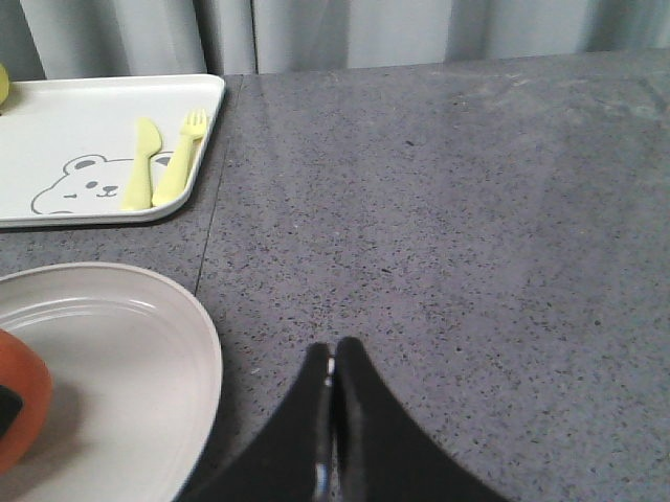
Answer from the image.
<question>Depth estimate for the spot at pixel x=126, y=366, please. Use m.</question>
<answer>0.290 meters</answer>
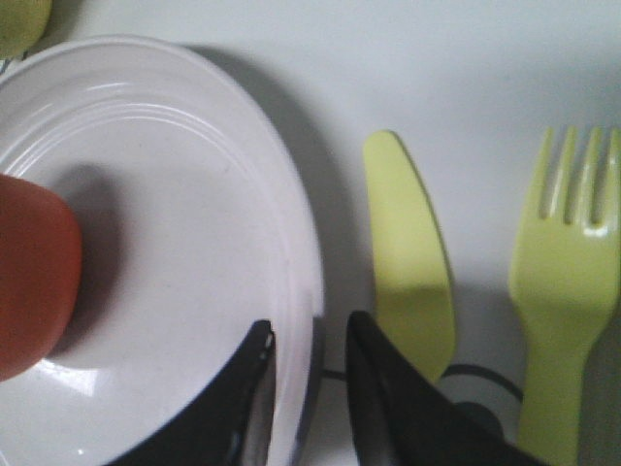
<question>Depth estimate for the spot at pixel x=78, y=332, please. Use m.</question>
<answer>0.187 meters</answer>
